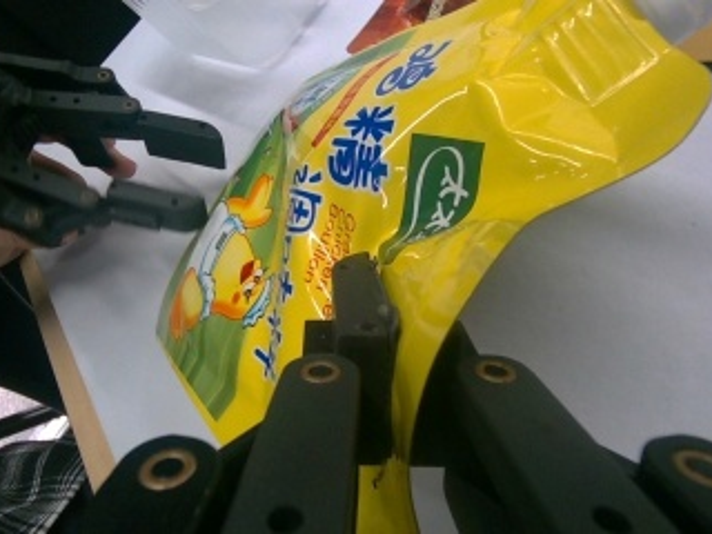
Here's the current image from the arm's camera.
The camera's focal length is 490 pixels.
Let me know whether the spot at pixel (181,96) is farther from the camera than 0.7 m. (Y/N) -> N
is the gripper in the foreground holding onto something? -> Yes, it is.
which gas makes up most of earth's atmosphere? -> Nitrogen
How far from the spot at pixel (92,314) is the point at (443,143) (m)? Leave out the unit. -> 0.241
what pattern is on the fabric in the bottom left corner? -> Plaid, dark with light lines
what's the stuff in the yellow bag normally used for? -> It's a chicken bouillon seasoning used to add flavor to food.
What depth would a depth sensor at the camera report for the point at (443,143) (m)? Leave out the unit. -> 0.093
